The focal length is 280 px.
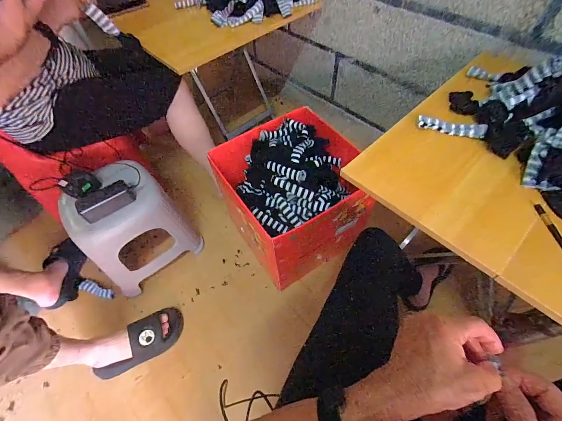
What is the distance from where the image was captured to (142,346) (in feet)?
2.64

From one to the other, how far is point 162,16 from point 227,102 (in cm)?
39.9

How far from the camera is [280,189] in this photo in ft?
2.41

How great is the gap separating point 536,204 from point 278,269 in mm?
564

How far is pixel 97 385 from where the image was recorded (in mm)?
827

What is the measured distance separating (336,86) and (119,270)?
47.15 inches

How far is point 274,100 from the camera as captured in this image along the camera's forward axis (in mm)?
1635

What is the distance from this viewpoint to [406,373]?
254 mm

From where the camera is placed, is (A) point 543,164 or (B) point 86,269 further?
(B) point 86,269

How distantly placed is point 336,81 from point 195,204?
2.842 ft

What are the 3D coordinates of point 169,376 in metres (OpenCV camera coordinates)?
(-0.325, 0.483, 0.805)

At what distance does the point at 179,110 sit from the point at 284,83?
2.522 ft

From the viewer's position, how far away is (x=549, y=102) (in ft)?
1.87

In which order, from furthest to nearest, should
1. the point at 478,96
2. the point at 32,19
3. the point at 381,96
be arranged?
the point at 381,96 → the point at 478,96 → the point at 32,19

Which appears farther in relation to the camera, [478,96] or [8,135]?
[8,135]

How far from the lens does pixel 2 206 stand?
3.533 feet

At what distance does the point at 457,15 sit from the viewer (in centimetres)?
82.3

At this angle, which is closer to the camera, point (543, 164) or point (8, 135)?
point (543, 164)

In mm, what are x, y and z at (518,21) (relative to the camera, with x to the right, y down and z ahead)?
(644, -513, 751)

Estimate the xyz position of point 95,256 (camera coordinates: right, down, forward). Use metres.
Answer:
(-0.557, 0.137, 0.829)

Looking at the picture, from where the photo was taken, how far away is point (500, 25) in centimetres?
77.6

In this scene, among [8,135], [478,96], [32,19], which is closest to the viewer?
[32,19]

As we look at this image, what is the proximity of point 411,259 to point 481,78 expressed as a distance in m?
0.52
